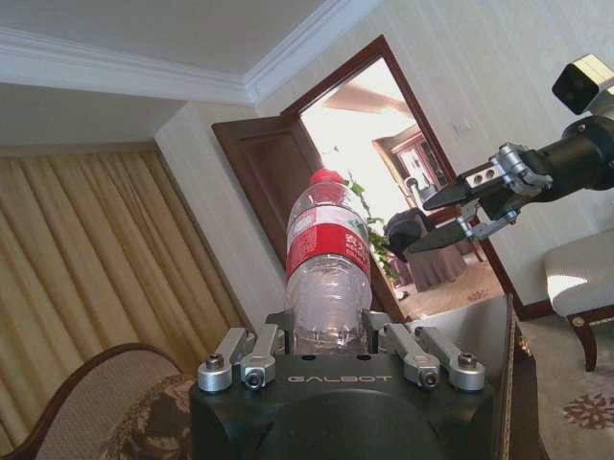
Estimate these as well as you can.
depth reading for the surface at 373,109 (meters) = 2.67
camera range to the surface at 375,163 (meters) = 2.77
3D distance between the surface at 209,105 and the surface at 375,163 (meters) = 1.23
the surface at 209,105 depth value (meters) = 2.54
farther one between the surface at 10,155 and the surface at 78,372 = surface at 10,155
the surface at 413,51 camera distance (meters) = 2.38
the surface at 273,265 depth (from camera) (meters) = 2.39
